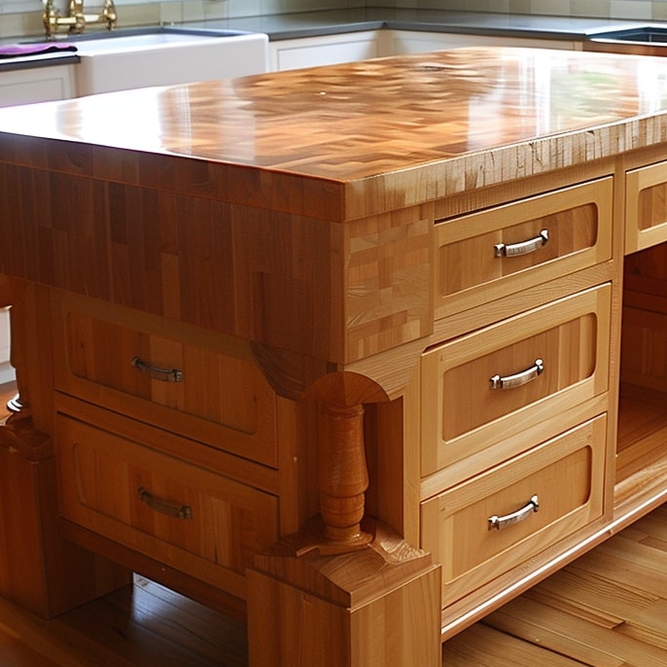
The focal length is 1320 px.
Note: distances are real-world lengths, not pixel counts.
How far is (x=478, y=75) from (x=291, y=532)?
1.15 meters

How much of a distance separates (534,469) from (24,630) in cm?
95

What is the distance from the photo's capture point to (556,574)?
2544mm

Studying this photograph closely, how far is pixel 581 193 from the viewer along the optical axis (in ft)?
6.80

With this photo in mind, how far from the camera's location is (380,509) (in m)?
1.93

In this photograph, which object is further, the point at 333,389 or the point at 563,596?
the point at 563,596

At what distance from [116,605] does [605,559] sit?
945mm

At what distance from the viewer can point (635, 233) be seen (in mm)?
2231

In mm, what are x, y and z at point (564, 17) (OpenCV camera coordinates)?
(869, -1192, 4935)

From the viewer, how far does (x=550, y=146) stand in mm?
1931

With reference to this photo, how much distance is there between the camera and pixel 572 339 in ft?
7.12

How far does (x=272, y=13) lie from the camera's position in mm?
5211

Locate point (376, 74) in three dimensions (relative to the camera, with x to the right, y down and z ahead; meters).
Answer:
(0.09, -0.54, 2.73)

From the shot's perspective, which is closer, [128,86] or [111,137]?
[111,137]

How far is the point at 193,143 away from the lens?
75.5 inches

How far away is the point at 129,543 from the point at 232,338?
497 millimetres

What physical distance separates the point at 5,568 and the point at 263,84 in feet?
3.42

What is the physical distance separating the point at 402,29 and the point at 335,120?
283 centimetres

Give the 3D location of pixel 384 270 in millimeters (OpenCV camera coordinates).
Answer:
(66, -81, 1712)

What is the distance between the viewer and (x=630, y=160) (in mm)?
2172

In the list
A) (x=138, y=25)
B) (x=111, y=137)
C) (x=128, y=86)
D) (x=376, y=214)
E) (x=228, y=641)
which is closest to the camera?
(x=376, y=214)

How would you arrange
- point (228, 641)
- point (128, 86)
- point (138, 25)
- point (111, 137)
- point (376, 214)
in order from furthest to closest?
point (138, 25), point (128, 86), point (228, 641), point (111, 137), point (376, 214)

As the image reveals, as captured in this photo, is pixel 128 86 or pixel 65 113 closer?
pixel 65 113
